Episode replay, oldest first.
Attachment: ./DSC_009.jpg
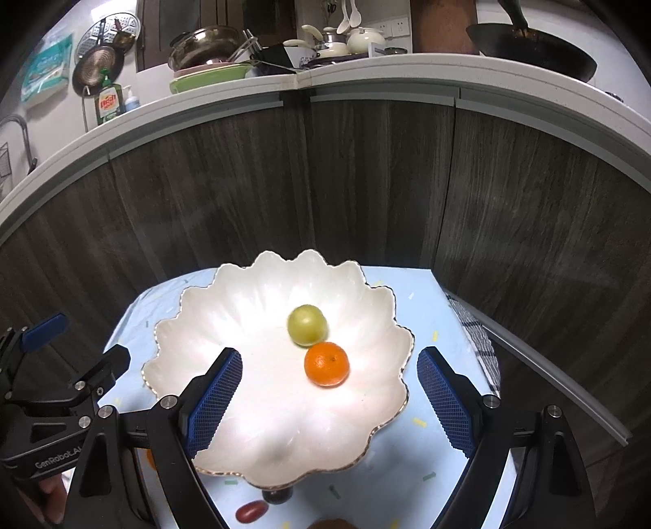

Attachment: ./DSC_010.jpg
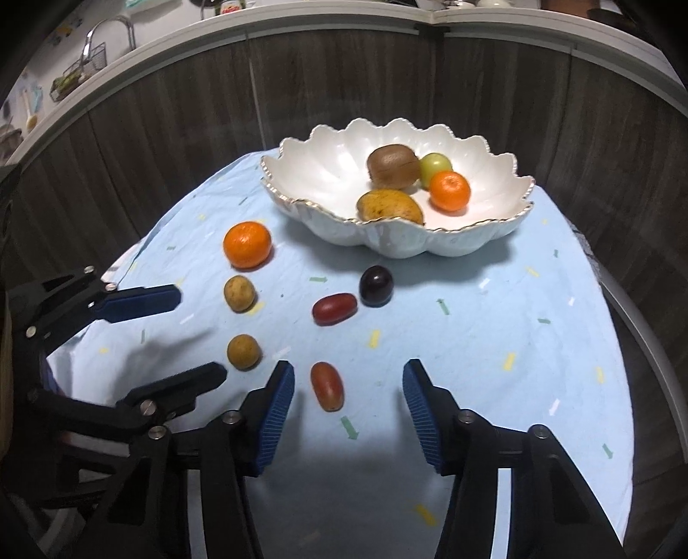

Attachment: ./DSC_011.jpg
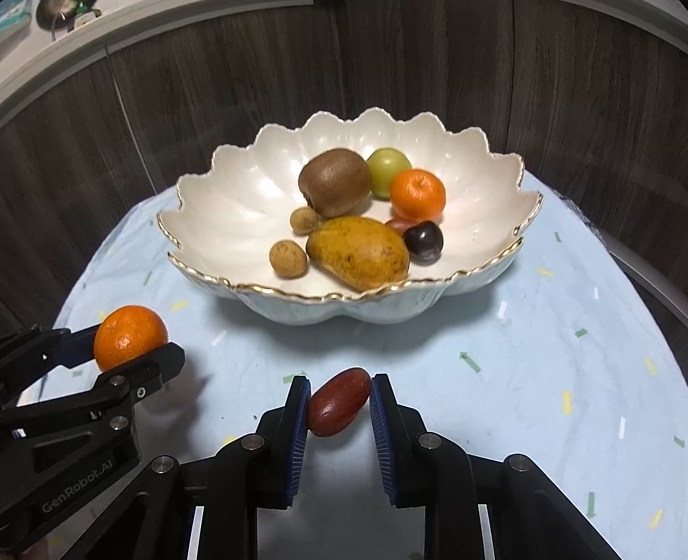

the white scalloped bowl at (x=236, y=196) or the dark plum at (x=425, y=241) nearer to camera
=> The dark plum.
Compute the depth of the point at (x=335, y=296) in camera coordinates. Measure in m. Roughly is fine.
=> About 0.13 m.
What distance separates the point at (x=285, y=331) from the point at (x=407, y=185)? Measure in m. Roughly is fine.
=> About 0.15 m.
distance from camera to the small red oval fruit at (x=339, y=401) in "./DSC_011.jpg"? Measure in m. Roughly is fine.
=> About 0.11 m.
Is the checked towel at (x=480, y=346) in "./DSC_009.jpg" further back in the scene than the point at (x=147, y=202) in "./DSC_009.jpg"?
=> No.
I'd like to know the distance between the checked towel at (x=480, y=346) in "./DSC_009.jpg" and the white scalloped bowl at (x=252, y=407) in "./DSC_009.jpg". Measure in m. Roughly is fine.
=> About 0.29 m.
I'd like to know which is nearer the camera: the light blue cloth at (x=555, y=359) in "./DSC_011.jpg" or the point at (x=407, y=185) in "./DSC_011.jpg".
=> The light blue cloth at (x=555, y=359) in "./DSC_011.jpg".
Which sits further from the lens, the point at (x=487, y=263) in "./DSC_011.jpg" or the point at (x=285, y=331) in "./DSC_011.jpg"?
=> The point at (x=285, y=331) in "./DSC_011.jpg".
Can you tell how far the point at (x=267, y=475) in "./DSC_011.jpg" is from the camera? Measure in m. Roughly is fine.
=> About 0.06 m.
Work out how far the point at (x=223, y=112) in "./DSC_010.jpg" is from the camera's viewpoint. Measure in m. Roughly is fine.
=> About 0.42 m.
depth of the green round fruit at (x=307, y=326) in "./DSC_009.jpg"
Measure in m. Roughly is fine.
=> About 0.28 m.
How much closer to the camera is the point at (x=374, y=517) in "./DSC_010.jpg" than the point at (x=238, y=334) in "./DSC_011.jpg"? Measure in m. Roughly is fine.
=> 0.09 m.
